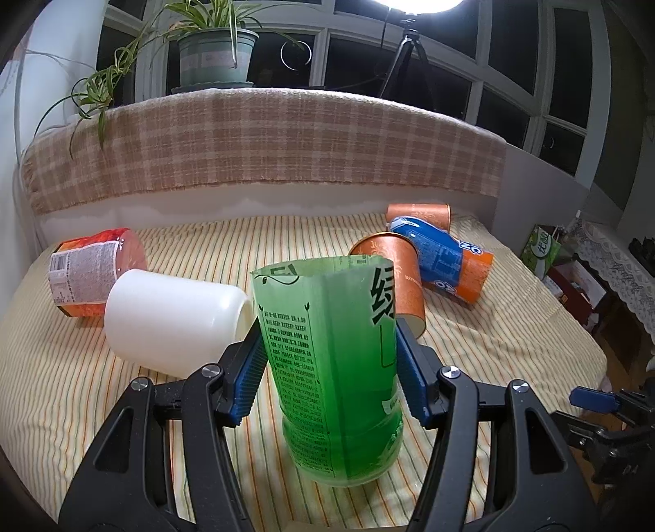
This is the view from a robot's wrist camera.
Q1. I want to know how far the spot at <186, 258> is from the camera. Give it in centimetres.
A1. 27.2 centimetres

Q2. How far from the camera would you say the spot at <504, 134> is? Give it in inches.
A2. 48.3 inches

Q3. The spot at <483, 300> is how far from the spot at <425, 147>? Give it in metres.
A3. 0.251 metres

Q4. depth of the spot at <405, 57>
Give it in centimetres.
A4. 32.9 centimetres

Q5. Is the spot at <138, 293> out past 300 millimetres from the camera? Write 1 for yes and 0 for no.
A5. 0

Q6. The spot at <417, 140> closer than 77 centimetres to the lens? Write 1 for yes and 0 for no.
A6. 1

